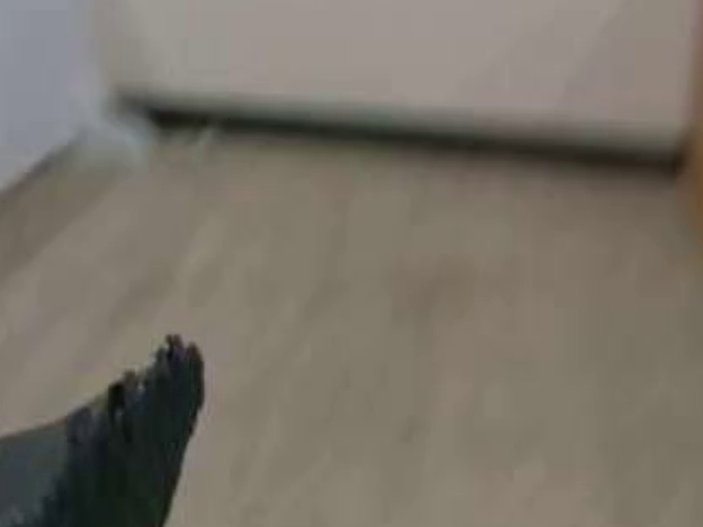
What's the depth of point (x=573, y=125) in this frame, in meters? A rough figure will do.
It's roughly 1.52 meters from the lens.

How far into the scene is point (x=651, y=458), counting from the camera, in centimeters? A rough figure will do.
It's roughly 84 centimeters from the lens.

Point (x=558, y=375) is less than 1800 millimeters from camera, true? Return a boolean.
True

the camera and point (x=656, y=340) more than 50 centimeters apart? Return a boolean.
True

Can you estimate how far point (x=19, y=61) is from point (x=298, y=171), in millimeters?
Roughly 464 millimeters in a straight line.

